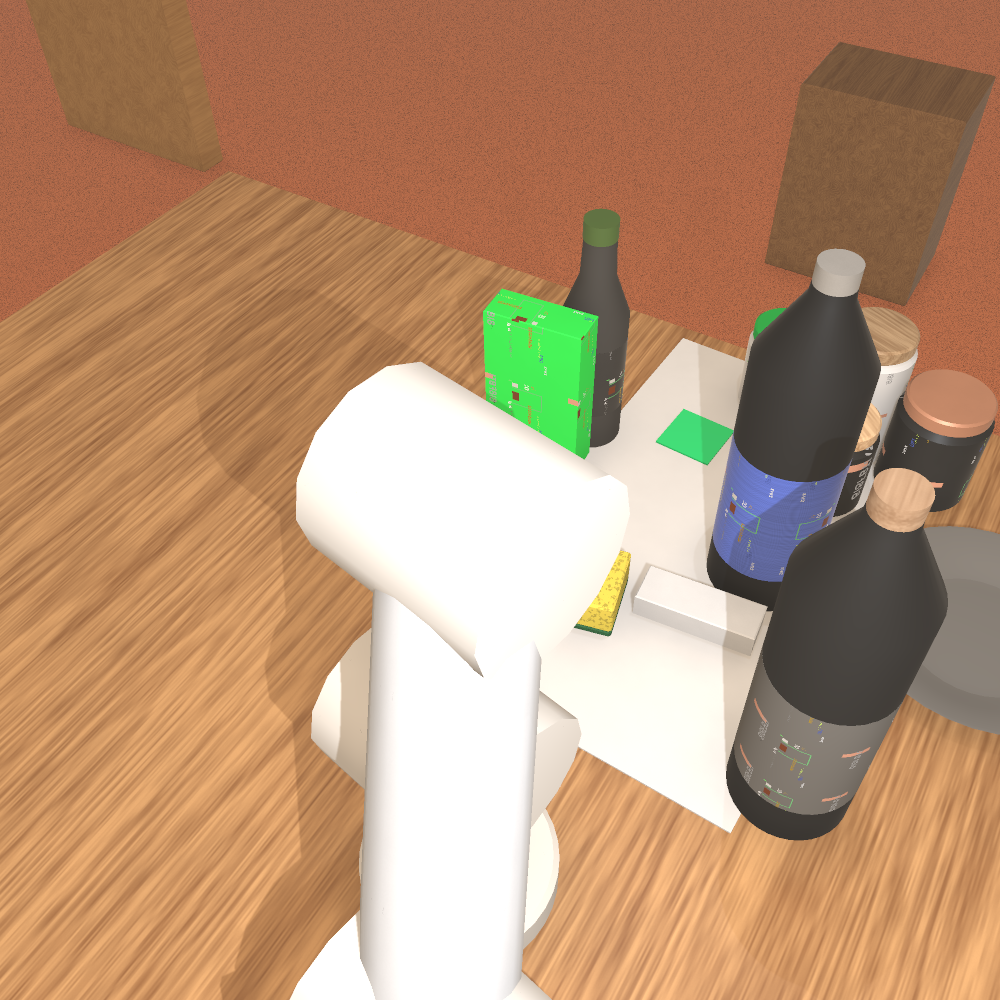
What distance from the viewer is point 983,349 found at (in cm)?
247.1

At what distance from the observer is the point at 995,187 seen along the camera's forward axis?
9.721 feet

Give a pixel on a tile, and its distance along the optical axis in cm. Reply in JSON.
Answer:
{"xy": [695, 436], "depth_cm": 98.8}

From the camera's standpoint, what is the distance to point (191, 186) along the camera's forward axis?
3040mm

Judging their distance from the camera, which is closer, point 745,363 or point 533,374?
point 533,374

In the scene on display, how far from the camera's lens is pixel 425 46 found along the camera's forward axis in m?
3.66

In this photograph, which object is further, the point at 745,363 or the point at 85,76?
the point at 85,76

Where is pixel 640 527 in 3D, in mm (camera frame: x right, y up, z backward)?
(125, -24, -914)

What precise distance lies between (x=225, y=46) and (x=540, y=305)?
3.34m

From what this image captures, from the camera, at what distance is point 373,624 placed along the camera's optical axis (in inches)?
17.81

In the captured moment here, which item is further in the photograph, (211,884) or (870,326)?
(870,326)

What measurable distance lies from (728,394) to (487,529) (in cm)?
68.6

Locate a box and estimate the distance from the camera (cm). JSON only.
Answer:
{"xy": [542, 366], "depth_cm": 88.0}

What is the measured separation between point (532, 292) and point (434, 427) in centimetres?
75.9

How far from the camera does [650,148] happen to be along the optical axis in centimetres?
314.7

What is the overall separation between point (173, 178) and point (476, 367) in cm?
236.8

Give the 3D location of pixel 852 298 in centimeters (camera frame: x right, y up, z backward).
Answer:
(22.5, 12.9, -65.5)

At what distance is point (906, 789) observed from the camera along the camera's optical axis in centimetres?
74.2

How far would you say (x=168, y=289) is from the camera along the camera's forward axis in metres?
1.17
